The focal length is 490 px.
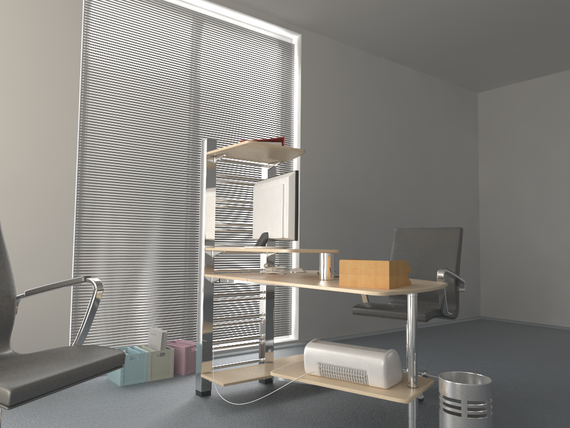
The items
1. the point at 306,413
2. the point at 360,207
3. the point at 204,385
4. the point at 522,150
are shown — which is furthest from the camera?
the point at 522,150

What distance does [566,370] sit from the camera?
3.70 m

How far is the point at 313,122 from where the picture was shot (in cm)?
477

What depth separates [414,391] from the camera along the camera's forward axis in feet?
7.06

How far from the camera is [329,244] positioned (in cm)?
483

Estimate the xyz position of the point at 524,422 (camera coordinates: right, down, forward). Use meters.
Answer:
(1.25, 1.09, 2.59)

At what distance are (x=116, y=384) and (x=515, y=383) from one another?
265 centimetres

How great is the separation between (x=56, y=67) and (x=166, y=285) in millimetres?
1735

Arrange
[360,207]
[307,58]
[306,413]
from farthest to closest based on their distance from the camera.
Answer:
[360,207] > [307,58] > [306,413]

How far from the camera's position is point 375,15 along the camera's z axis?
4448 millimetres

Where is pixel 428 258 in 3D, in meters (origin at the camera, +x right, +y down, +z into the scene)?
(0.97, 0.30, 3.35)

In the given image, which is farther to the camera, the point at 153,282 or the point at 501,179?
the point at 501,179

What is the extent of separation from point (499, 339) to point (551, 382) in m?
1.63

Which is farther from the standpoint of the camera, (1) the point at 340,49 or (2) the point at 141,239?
(1) the point at 340,49

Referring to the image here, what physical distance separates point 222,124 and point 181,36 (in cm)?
77

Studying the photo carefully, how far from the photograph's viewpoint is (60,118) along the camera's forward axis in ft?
11.0

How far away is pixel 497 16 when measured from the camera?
4.44 metres

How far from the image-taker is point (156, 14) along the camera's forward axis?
388 centimetres

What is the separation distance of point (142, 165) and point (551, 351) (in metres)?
3.86

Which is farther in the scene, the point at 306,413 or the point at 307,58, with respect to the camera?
the point at 307,58

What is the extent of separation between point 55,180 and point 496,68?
490cm

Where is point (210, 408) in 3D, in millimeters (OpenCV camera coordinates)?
(-413, 1080, 2741)

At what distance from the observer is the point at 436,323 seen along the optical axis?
5802mm
